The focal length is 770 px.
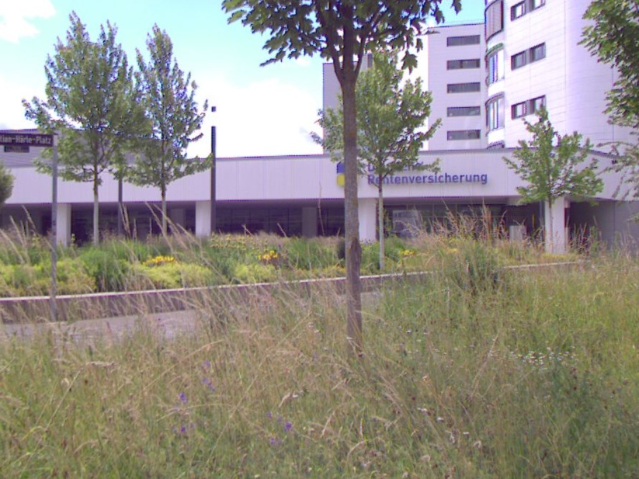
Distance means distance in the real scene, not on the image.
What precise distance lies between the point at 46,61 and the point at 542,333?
16323mm

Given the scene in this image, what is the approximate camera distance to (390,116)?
2110 cm

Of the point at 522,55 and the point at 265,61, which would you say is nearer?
the point at 265,61

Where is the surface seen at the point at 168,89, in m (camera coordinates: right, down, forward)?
(-4.46, -4.24, 22.24)

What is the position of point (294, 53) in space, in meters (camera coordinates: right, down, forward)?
(-0.22, -1.50, 6.47)

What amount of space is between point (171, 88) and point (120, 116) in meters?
4.38

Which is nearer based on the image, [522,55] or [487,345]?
[487,345]

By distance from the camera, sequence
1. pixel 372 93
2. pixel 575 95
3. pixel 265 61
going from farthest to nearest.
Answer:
pixel 575 95 > pixel 372 93 > pixel 265 61

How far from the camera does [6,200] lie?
47.5m

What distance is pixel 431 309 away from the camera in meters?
8.67

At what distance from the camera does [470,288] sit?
9.12 metres

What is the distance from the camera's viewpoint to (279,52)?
6.29 metres

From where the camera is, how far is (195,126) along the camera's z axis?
22919 millimetres

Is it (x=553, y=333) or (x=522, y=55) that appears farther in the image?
(x=522, y=55)

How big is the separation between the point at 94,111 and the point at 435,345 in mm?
15835

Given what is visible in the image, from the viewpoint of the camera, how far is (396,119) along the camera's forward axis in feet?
68.8

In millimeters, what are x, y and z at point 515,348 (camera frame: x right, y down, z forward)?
(1687, 912, 7090)

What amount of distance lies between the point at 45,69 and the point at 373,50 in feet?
54.3

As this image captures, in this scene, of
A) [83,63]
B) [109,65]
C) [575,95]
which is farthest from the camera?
[575,95]

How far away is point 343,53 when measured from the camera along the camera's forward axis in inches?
234

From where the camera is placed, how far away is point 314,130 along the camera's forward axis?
21871 mm

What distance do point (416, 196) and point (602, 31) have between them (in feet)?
107

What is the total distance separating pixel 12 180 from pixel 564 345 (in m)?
46.3
